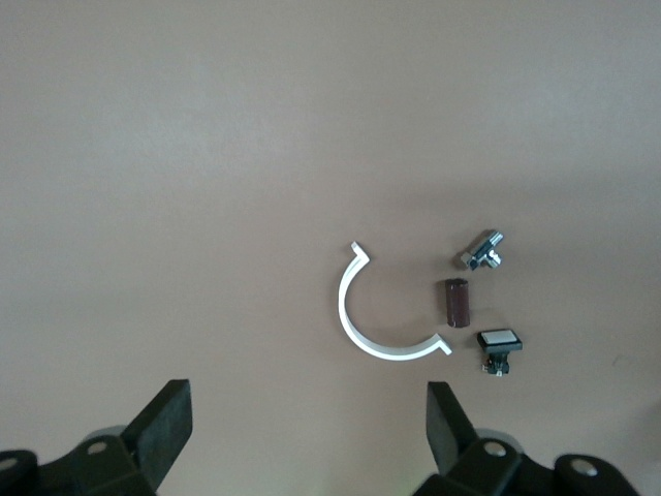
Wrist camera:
Query: Give me the direct distance from the point at (614, 249) to the point at (246, 55). Use metres.
Result: 0.538 m.
Query: Depth to the point at (469, 398), please. Use metres.
Result: 0.584 m.
Query: Find a metal fitting. Give the pixel, then the depth in metres. Not visible? Then just say 'absent'.
Result: (483, 252), 0.512 m
